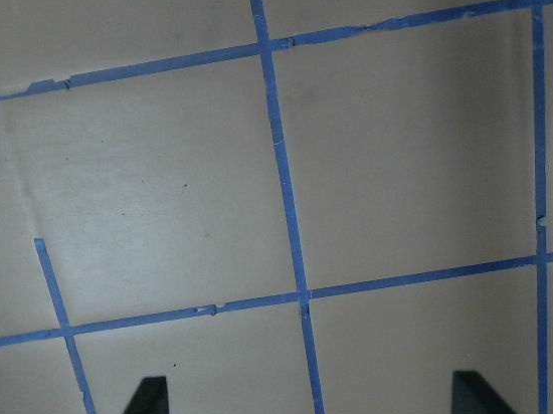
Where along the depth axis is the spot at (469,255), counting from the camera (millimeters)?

462mm.

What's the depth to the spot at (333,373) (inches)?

19.4in.

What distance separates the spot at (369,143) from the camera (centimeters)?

43.4cm.

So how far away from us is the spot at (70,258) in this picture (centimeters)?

46.0cm.

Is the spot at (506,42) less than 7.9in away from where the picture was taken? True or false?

False.

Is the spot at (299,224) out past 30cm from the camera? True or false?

True.

